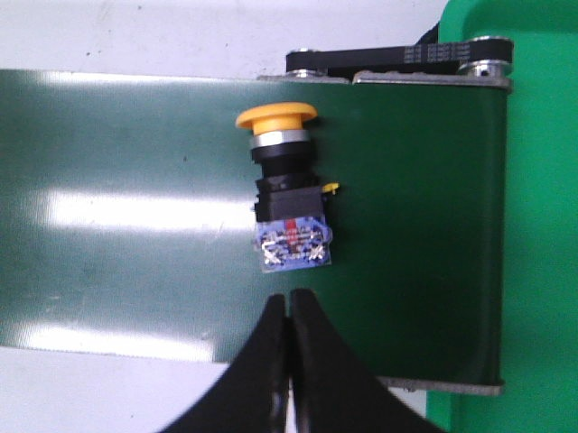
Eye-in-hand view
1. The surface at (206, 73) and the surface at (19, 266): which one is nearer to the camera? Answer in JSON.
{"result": "surface at (19, 266)"}
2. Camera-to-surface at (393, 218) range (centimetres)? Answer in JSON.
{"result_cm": 22.5}
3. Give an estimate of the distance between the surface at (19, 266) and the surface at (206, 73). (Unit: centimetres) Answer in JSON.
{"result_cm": 16.5}
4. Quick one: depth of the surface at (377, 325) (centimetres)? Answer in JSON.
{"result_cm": 22.2}
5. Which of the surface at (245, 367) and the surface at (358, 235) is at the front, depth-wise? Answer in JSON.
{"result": "surface at (245, 367)"}
